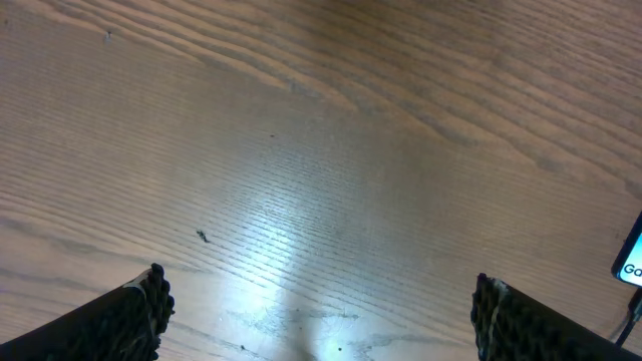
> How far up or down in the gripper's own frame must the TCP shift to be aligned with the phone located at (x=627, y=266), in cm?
down: 12.4 centimeters
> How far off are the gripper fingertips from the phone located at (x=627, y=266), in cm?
33.7 centimeters
